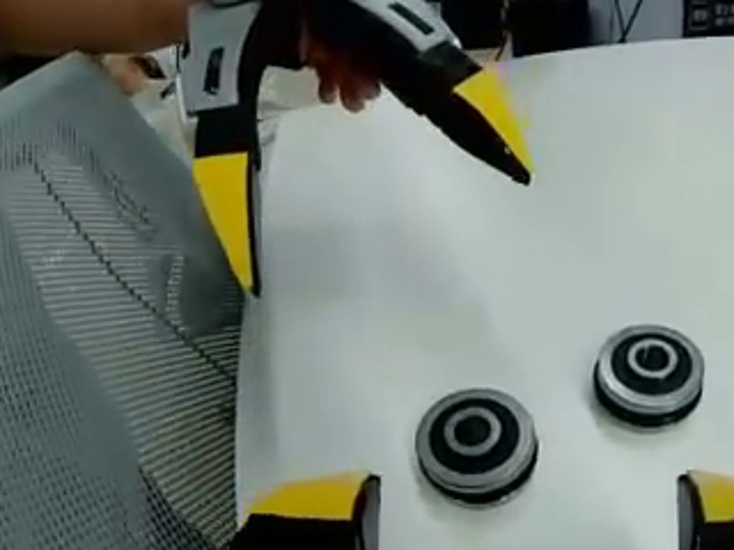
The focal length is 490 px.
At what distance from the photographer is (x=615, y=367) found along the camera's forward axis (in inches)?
6.36

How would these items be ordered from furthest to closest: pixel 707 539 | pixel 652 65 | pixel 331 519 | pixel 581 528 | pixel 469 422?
pixel 652 65 > pixel 469 422 > pixel 581 528 > pixel 331 519 > pixel 707 539

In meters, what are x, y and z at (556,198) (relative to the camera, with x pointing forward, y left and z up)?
(0.292, -0.120, 0.050)

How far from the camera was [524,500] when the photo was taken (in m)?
0.15

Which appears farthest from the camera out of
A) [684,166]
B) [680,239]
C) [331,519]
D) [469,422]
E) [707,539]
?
[684,166]

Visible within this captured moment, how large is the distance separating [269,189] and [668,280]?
0.32m

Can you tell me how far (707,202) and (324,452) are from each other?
0.864 feet

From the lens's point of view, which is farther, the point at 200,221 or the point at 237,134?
the point at 200,221

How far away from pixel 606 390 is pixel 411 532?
0.09 metres

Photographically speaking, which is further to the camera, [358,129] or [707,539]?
[358,129]

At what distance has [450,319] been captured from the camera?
9.16 inches

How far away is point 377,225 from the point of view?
12.56 inches

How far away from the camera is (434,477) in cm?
15.4

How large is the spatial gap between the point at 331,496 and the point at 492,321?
145 millimetres

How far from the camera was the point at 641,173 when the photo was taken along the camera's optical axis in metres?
0.29

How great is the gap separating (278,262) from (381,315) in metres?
0.10

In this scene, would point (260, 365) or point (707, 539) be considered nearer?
point (707, 539)

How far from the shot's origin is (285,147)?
485 mm

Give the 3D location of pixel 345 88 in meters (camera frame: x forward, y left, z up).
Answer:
(0.230, 0.014, 0.091)

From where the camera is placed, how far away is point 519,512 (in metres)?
0.15

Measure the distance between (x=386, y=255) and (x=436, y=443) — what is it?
0.15m

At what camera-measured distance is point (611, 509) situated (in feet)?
0.44

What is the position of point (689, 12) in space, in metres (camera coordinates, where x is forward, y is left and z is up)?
(1.419, -1.219, 1.076)
